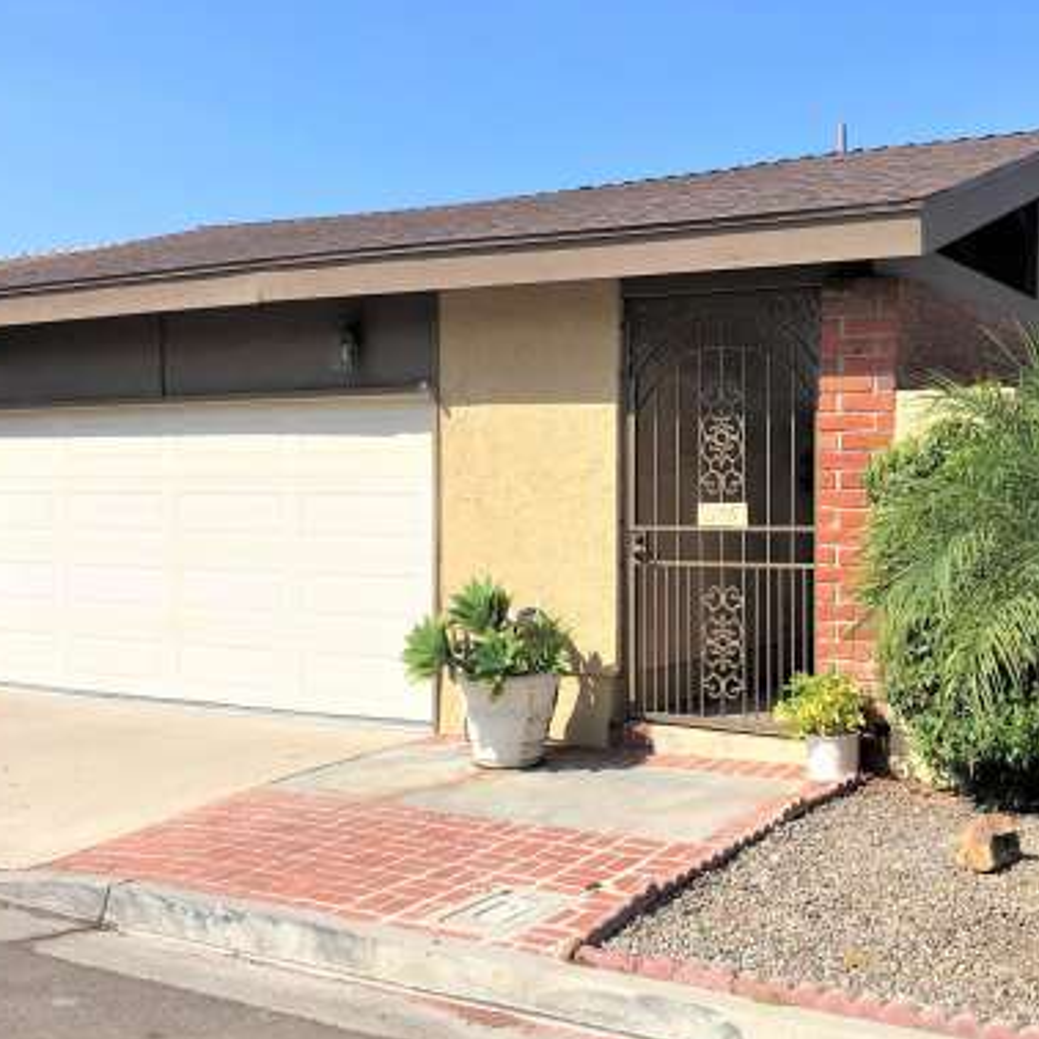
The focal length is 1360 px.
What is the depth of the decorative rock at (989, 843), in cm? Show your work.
Edges: (957, 845), (1021, 845)
Actual size ≈ 28.5 cm
Size in the image = 1021 - 957 = 64 px
Depth = focal length · actual size / size in the image = 1360 · 28.5 / 64 = 605.6 cm
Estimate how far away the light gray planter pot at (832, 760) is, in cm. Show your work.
Edges: (805, 758), (859, 758)
Actual size ≈ 29.7 cm
Size in the image = 859 - 805 = 54 px
Depth = focal length · actual size / size in the image = 1360 · 29.7 / 54 = 748.0 cm
